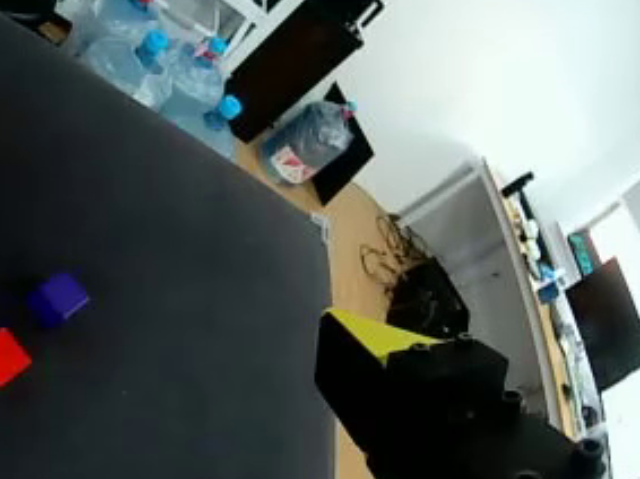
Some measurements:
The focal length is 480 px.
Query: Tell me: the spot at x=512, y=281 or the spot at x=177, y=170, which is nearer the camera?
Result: the spot at x=177, y=170
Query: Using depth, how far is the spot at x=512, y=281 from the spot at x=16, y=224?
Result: about 302.8 cm
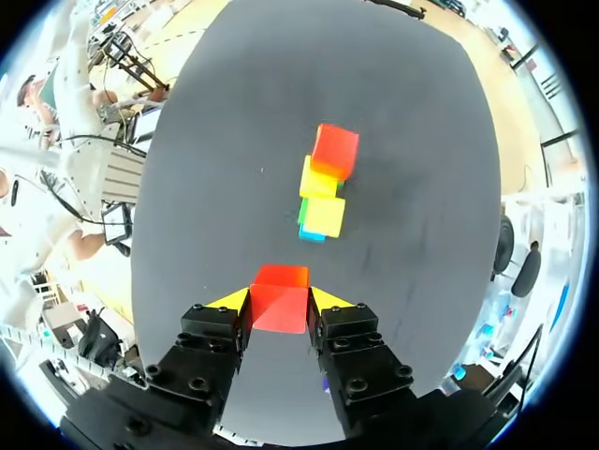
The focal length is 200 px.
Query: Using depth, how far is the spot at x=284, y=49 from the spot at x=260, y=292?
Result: about 37.2 cm
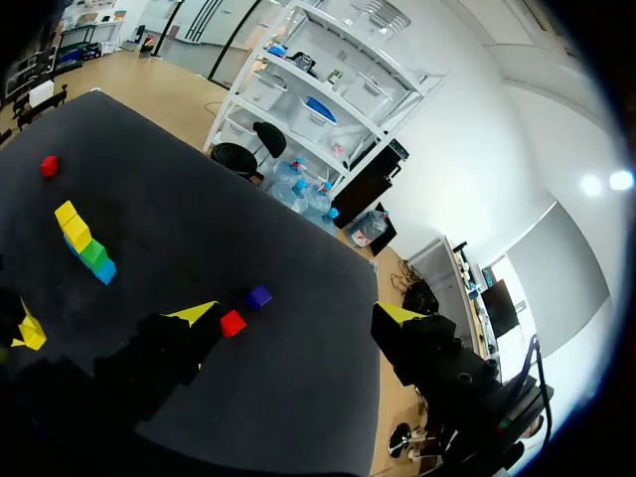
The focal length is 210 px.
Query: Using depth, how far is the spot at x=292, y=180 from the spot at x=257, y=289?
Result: about 113.1 cm
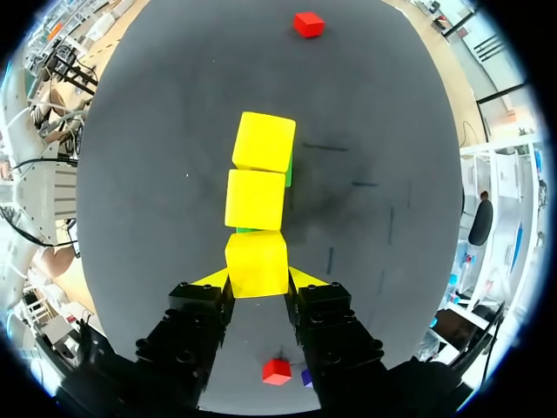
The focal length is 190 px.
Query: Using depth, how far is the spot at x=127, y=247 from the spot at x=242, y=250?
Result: about 19.5 cm
